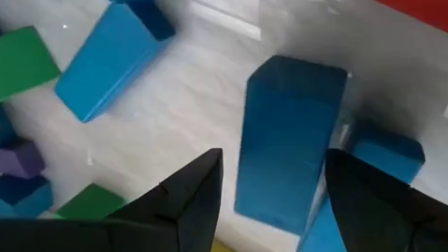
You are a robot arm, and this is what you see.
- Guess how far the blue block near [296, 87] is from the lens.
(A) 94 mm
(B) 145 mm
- (A)
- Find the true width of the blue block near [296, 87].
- 27 mm
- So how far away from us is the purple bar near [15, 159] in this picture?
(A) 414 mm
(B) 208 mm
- (B)
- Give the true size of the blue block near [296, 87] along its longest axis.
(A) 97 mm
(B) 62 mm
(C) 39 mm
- (B)
